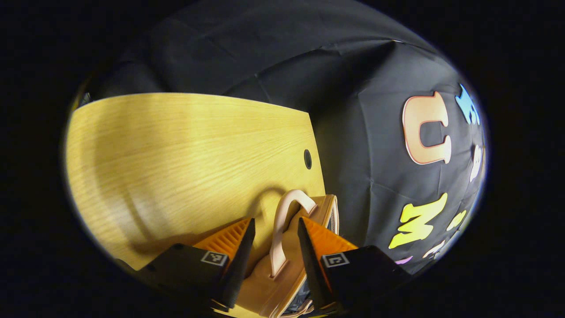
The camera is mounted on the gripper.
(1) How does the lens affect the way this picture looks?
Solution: It gives a curved, fisheye view with black around the edges.
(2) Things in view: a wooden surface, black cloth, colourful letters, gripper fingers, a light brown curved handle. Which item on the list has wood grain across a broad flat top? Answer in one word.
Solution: Surface
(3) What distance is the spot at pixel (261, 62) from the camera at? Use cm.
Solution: 34.3
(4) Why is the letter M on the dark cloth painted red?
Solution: It's yellow, not red.
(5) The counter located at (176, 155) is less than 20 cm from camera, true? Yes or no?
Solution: Yes.
